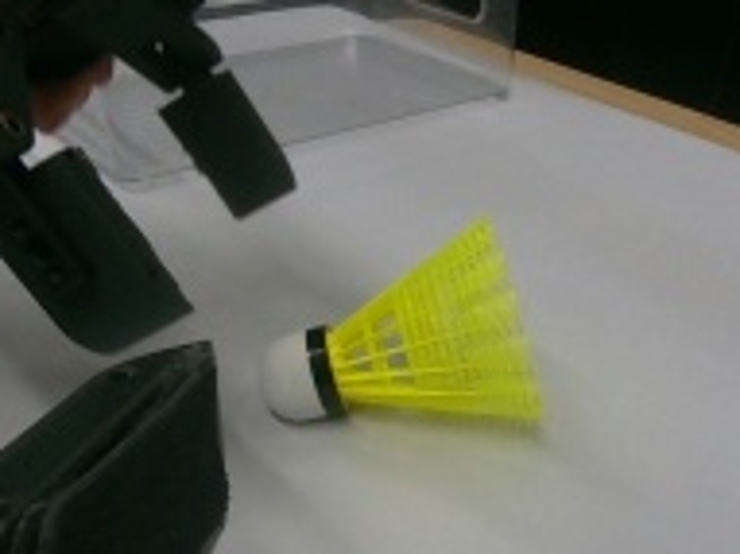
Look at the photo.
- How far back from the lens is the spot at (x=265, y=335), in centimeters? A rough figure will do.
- Around 30 cm
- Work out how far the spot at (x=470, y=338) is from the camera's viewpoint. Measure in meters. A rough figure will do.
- Around 0.24 m
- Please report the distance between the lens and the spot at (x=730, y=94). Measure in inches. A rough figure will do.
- Around 49 in
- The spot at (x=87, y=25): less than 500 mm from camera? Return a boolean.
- True
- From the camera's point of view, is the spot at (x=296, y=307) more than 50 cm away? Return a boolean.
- False
